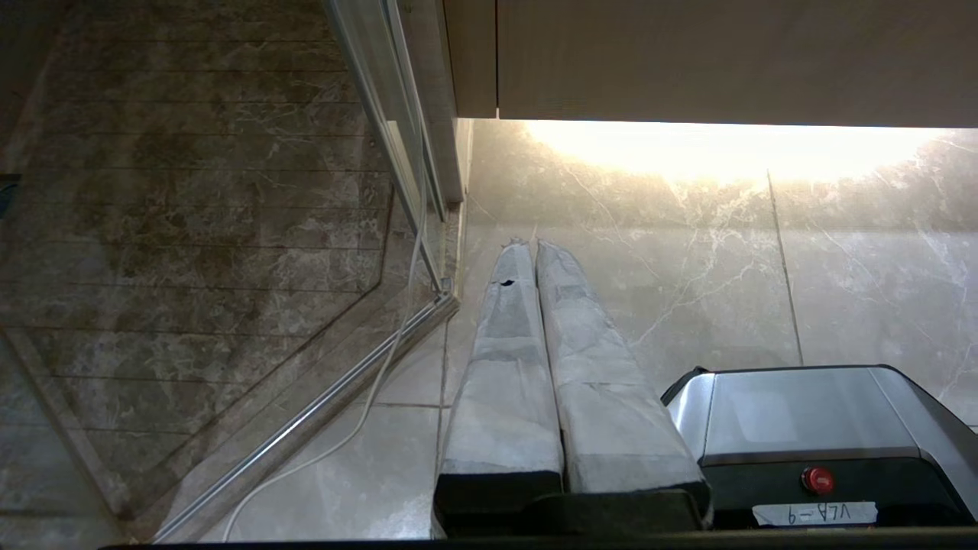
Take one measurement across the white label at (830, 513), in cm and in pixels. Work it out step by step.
Physical span ≈ 12.8 cm
Endpoints: (754, 516), (876, 512)
Span in pixels = √((876 - 754)² + (516 - 512)²) = 122 px
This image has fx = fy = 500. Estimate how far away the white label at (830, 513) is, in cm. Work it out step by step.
Depth = focal length · physical span / span in pixels = 500 · 12.8 / 122 = 52.5 cm
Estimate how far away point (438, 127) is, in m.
0.66
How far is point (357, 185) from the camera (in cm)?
90.8
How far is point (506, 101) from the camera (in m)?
0.68
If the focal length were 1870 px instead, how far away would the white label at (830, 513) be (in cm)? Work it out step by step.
Depth = focal length · physical span / span in pixels = 1870 · 12.8 / 122 = 196.2 cm
